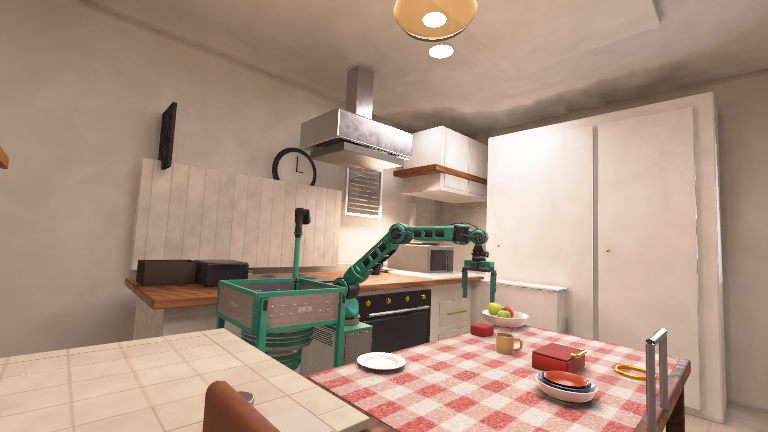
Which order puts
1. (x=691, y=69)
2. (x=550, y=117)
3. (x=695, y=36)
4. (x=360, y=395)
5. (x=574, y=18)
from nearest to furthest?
(x=360, y=395)
(x=574, y=18)
(x=695, y=36)
(x=691, y=69)
(x=550, y=117)

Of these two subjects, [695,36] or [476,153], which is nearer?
[695,36]

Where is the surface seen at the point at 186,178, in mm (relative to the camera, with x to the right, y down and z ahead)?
(-1578, -300, 2728)

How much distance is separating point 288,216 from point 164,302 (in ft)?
5.53

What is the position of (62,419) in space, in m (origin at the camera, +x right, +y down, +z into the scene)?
(-0.603, 0.382, 0.641)

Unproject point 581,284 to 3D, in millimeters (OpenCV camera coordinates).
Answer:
(1879, 652, 3248)

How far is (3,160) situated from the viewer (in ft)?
5.26

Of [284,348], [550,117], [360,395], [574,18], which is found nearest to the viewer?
[360,395]

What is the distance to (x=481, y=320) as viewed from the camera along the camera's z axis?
3.71 meters

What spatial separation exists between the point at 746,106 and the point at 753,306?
1.71 metres

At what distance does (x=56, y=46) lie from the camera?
2.33 metres

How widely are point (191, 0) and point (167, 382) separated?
2592mm

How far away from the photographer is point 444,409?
94.2cm

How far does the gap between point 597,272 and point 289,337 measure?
291.5 cm

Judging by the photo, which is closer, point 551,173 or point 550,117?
point 551,173

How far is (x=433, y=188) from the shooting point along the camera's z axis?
12.919ft

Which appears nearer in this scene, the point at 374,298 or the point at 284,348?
the point at 284,348

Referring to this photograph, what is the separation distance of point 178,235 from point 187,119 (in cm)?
98.7

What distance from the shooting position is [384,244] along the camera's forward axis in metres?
1.78

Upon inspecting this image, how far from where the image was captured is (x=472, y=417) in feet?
2.97

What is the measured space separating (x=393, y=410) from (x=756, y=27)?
11.494 feet

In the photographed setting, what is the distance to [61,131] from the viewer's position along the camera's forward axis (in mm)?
2342

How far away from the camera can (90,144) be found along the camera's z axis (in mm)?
2445
